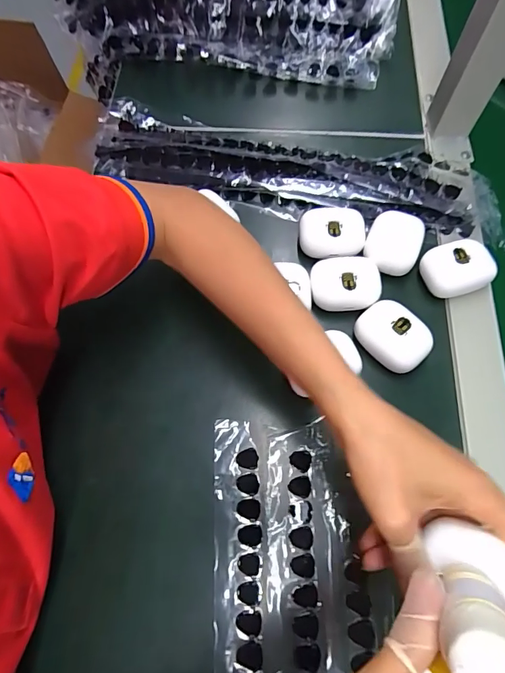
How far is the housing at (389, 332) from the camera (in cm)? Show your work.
Opposite edges: (365, 310), (422, 362)
Real size ≈ 6.4 cm
Size in the image = √((422 - 365)² + (362 - 310)²) = 77 px
Focal length ≈ 410 px
Distance = focal length · real size / size in the image = 410 · 6.4 / 77 = 34.1 cm
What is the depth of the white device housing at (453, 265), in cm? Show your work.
Opposite edges: (422, 280), (492, 257)
Real size ≈ 6.5 cm
Size in the image = √((492 - 422)² + (280 - 257)²) = 74 px
Distance = focal length · real size / size in the image = 410 · 6.5 / 74 = 36.0 cm
